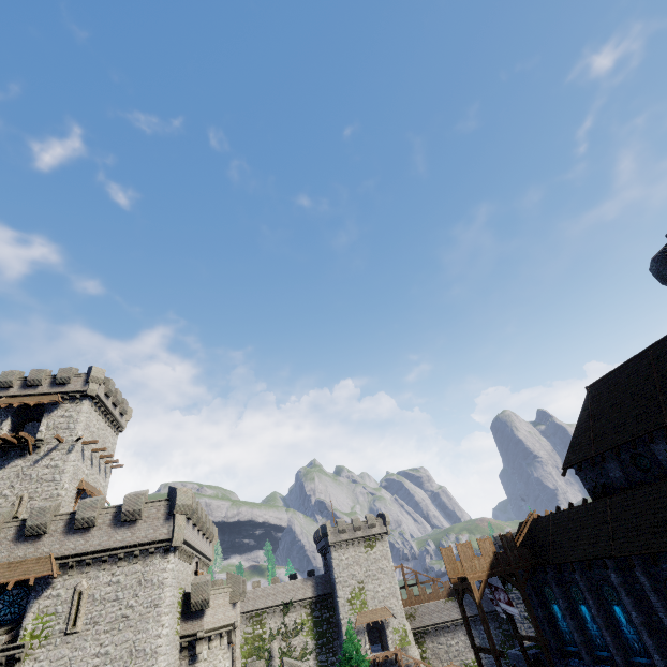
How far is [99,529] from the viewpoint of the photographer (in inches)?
979

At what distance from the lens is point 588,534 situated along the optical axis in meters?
23.9

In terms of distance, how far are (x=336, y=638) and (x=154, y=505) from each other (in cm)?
4232

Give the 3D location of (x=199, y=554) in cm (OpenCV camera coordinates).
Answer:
(-1325, 2205, 3395)

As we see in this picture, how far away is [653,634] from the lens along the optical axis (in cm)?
1978

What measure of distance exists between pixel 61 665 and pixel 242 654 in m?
36.7

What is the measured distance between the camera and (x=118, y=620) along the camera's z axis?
73.5 ft

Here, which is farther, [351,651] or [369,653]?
[369,653]

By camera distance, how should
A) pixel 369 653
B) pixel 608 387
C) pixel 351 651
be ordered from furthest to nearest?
pixel 369 653, pixel 351 651, pixel 608 387

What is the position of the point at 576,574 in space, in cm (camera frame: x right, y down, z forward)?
(1726, 1713, 2408)

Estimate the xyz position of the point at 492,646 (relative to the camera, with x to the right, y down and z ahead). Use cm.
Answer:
(1091, 2142, 2318)

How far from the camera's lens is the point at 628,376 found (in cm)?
2557

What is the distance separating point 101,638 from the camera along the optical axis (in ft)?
71.5

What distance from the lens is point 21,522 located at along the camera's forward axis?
80.0 ft

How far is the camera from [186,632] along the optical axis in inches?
1010

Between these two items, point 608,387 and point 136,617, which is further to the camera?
point 608,387

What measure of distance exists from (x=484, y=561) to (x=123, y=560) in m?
26.7

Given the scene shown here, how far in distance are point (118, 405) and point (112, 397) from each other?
91.1 inches

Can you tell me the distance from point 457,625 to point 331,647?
19.2 meters

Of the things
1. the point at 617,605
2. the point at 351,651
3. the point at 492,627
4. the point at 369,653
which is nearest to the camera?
the point at 617,605

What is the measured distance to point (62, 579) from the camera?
913 inches

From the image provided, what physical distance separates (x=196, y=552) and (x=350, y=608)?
3087 cm

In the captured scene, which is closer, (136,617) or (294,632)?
(136,617)
